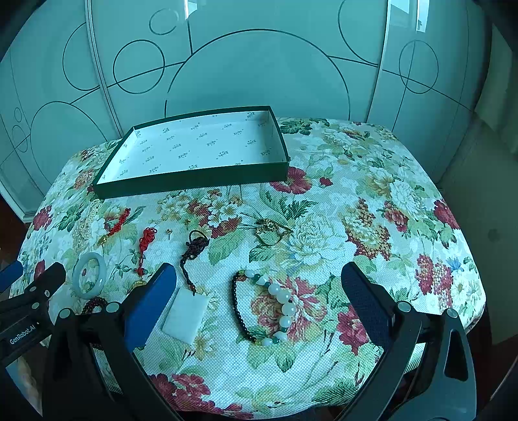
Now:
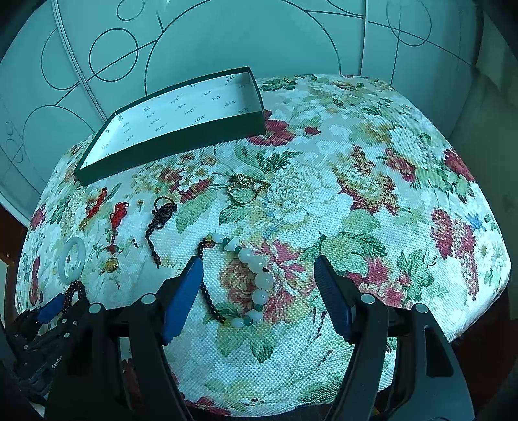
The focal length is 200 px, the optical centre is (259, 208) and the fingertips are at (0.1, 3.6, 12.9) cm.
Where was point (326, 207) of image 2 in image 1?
[335, 252]
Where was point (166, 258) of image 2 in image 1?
[200, 286]
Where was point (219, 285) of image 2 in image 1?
[251, 312]
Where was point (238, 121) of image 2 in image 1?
[266, 168]
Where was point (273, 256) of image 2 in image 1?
[295, 290]
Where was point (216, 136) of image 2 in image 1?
[243, 178]
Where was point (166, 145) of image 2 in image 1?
[196, 179]
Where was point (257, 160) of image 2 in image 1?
[280, 206]
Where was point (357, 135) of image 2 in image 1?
[362, 188]
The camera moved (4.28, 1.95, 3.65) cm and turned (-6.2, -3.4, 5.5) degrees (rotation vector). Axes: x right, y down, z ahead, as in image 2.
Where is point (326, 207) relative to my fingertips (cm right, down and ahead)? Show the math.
Match in image 1: (335, 252)
Lens distortion: too large to triangulate
Depth ~ 17.6 cm
Right of the camera ~ 6.1 cm
Down from the camera ~ -0.1 cm
Offset = (right, down, depth) - fingertips = (6.1, -0.1, 17.6) - (0.1, 3.6, 12.9) = (6.0, -3.7, 4.7) cm
Between the fingers? no
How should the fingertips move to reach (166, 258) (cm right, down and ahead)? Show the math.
Match in image 1: (200, 286)
Lens distortion: too large to triangulate
Depth ~ 16.6 cm
Right of the camera ~ -8.5 cm
Down from the camera ~ 4.5 cm
Offset = (right, down, depth) - fingertips = (-8.5, 4.5, 16.6) - (0.1, 3.6, 12.9) = (-8.6, 0.9, 3.7) cm
Between the fingers? no
